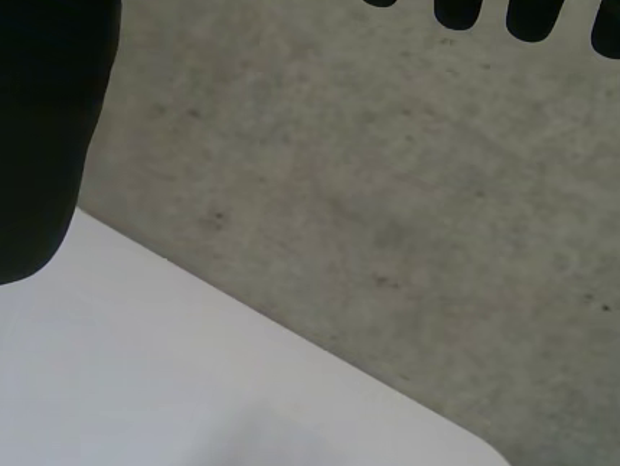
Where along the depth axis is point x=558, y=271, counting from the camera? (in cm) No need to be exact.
61cm.
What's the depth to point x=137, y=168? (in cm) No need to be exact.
67cm.
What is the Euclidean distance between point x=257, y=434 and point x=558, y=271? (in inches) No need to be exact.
15in.
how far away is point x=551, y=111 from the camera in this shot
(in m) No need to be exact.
0.58m.
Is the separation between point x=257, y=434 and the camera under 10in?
No.
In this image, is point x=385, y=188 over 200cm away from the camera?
No.
